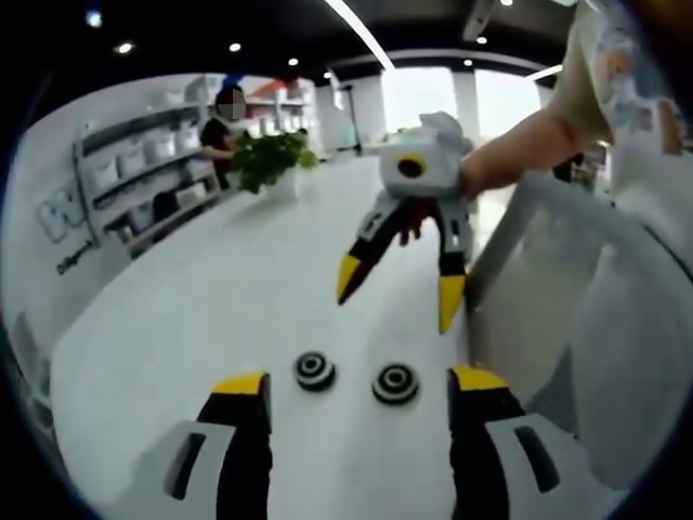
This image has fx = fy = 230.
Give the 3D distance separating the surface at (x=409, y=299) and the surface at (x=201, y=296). roughly 15.1 inches
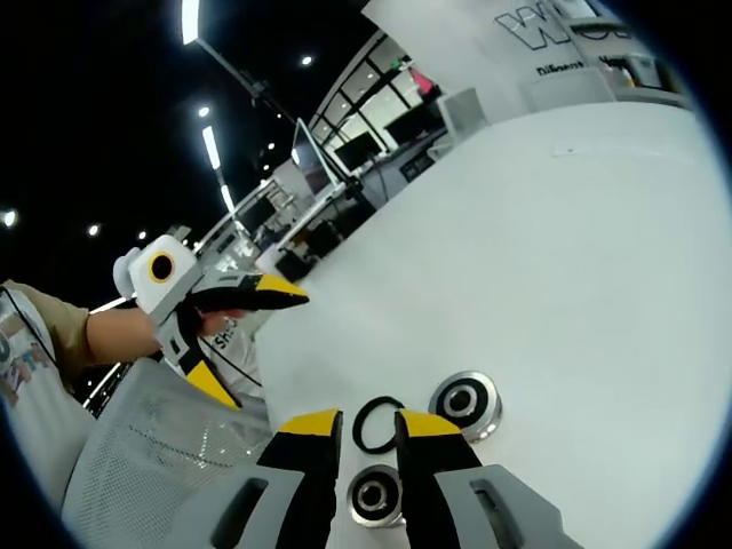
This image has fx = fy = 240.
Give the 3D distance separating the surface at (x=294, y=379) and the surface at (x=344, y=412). roughly 4.4 inches
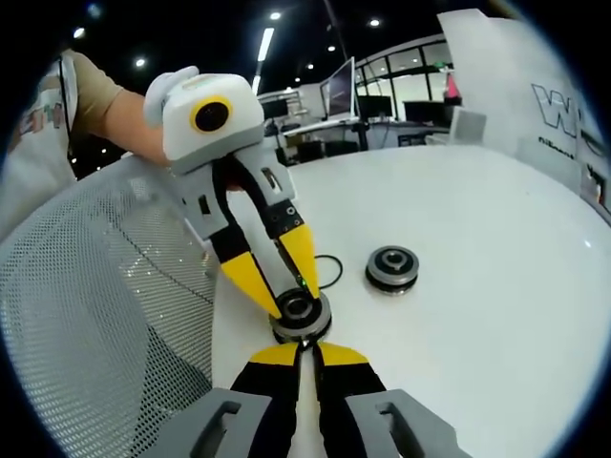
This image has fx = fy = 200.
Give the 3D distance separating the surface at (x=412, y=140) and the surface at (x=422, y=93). roughly 61.1 inches
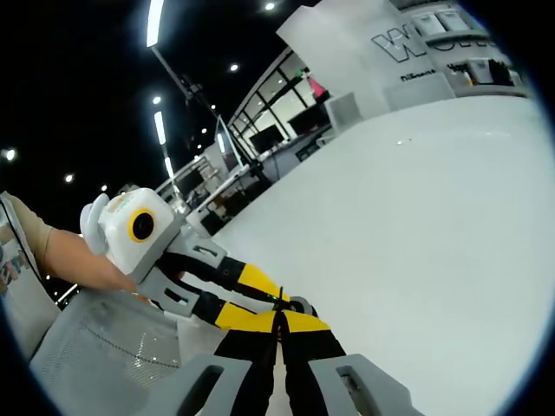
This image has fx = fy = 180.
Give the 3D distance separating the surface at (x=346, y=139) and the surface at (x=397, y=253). roughly 27.2 inches
